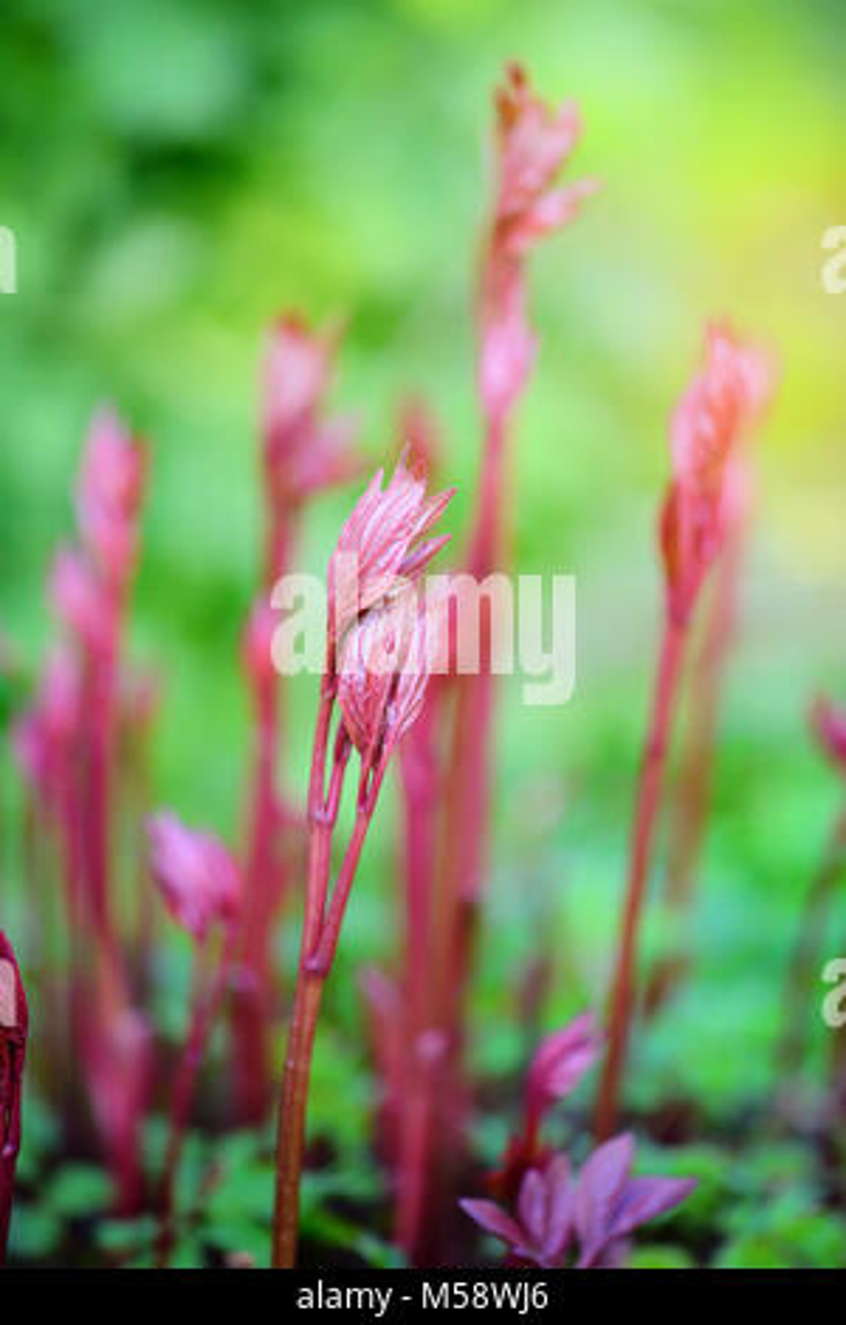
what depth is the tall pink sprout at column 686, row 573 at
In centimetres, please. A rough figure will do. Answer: About 49 centimetres.
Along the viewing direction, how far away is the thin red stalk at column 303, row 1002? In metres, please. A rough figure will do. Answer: About 0.44 metres.
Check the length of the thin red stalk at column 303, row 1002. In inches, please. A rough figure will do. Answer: About 5 inches.
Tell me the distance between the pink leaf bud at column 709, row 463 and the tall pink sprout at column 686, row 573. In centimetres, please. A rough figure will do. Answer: About 3 centimetres.
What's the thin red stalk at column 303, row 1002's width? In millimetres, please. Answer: About 5 millimetres.
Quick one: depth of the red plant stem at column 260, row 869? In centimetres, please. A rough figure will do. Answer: About 61 centimetres.
